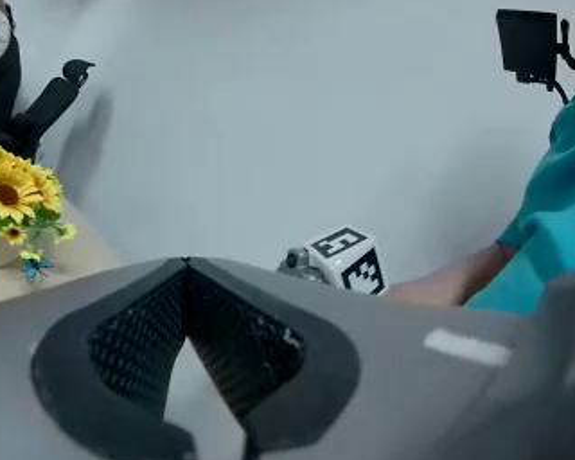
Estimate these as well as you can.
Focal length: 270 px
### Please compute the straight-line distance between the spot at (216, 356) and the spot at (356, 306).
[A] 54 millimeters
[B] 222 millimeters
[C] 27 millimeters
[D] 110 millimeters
[A] 54 millimeters

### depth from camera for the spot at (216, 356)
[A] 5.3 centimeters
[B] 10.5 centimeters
[B] 10.5 centimeters

